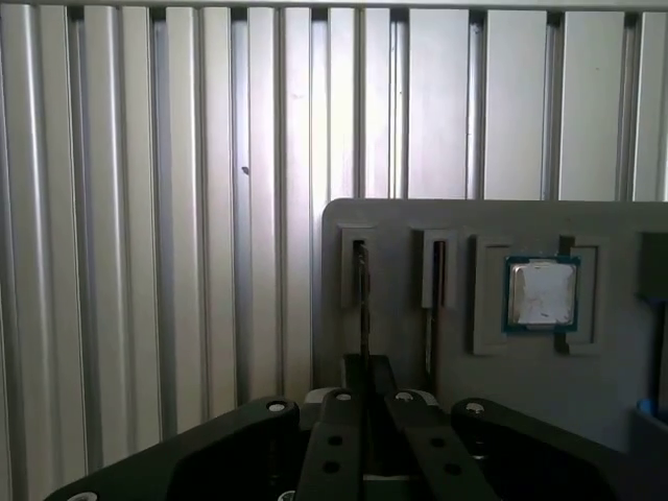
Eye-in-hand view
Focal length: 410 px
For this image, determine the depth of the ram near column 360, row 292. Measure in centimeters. 18.7 cm.
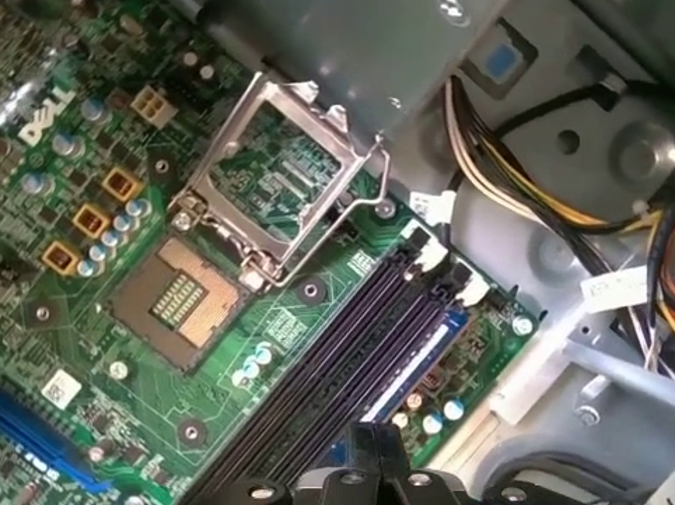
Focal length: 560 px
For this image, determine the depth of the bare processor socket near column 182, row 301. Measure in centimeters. 21.6 cm.
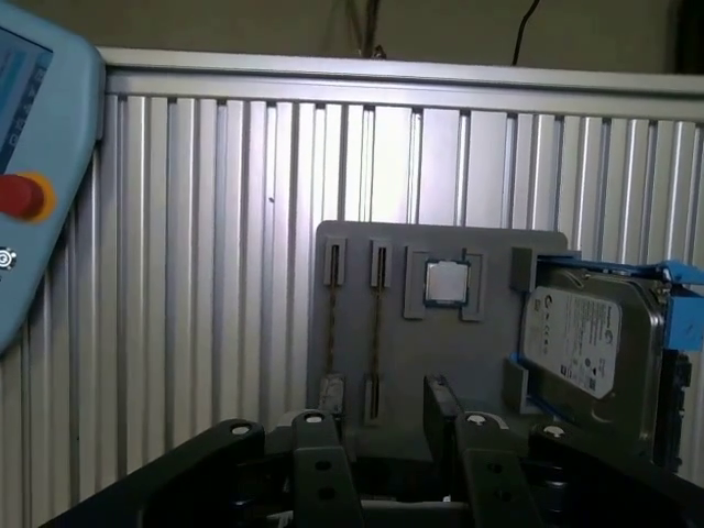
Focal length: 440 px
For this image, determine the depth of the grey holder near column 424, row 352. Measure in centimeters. 35.7 cm.
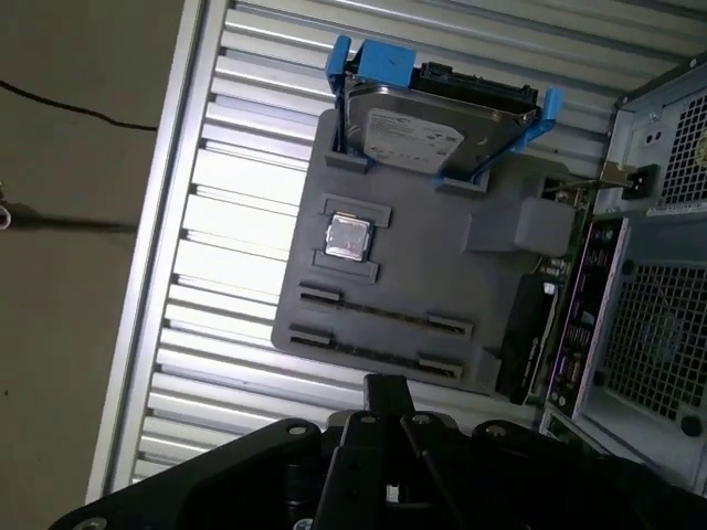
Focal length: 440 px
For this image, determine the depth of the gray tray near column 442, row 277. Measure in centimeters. 36.7 cm.
